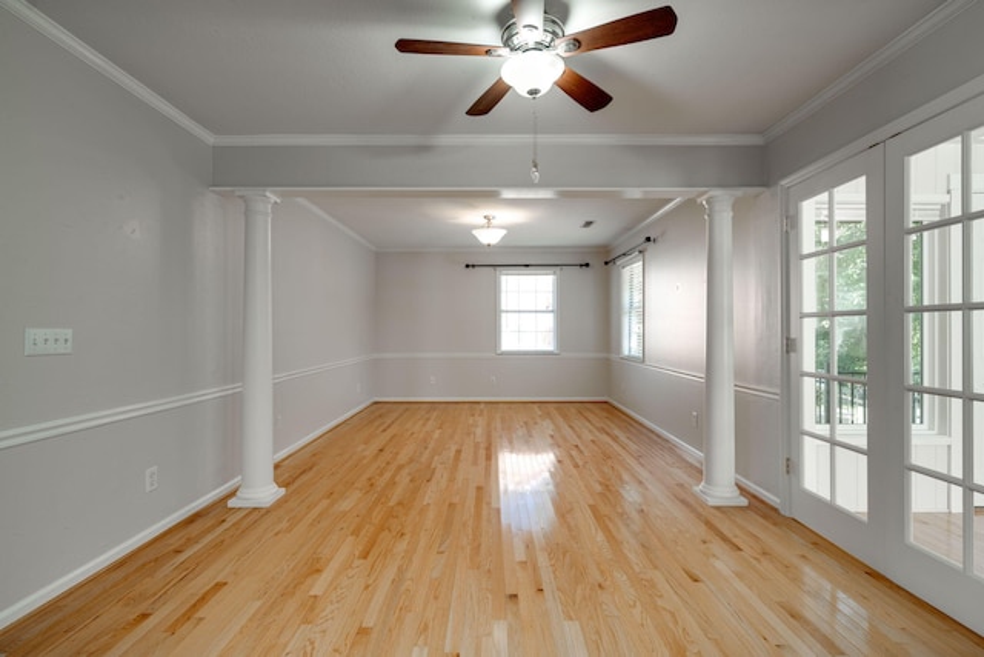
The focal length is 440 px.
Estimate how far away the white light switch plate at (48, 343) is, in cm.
196.3
